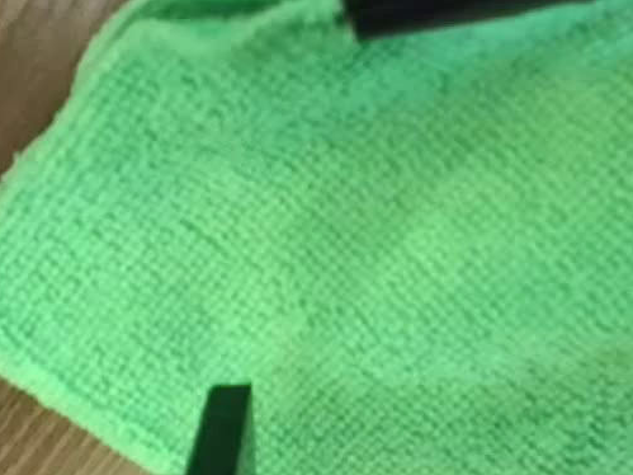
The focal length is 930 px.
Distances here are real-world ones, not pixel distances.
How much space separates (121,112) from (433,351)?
66 millimetres

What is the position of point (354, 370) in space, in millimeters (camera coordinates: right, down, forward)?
(7, 24, 165)

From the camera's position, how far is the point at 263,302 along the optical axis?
16.5 centimetres

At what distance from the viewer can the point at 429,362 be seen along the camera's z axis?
16.2 centimetres

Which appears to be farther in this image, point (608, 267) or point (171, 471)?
point (171, 471)

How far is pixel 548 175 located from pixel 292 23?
4.7 centimetres

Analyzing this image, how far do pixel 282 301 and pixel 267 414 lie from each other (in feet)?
0.075

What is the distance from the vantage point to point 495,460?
167 millimetres

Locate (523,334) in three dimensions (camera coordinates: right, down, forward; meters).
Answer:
(0.035, 0.017, 0.157)

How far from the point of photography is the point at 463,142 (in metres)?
0.152

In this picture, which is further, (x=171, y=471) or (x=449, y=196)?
(x=171, y=471)

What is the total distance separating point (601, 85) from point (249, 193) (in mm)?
60

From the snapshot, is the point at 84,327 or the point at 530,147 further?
the point at 84,327

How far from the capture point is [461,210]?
15.3 centimetres

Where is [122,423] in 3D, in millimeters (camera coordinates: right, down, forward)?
(-37, 36, 176)

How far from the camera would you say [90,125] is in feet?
0.514

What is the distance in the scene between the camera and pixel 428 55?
0.148 m

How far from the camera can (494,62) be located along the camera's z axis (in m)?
0.148

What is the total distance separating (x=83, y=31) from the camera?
0.165 m

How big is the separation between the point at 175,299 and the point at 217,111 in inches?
1.41

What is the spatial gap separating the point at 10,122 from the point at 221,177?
4.4cm
